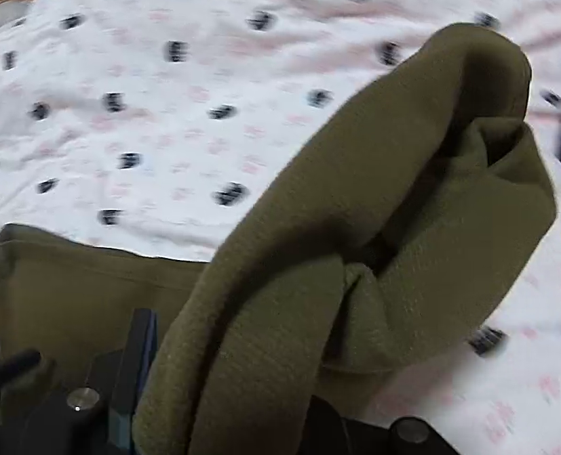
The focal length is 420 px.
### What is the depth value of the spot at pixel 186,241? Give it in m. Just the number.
0.399

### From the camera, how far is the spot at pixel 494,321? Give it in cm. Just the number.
28.7

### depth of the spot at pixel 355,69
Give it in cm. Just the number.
50.3

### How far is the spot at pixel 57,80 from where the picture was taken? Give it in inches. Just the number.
21.0

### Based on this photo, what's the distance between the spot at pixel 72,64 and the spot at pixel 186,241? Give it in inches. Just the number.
14.3

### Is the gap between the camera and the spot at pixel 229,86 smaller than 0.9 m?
yes

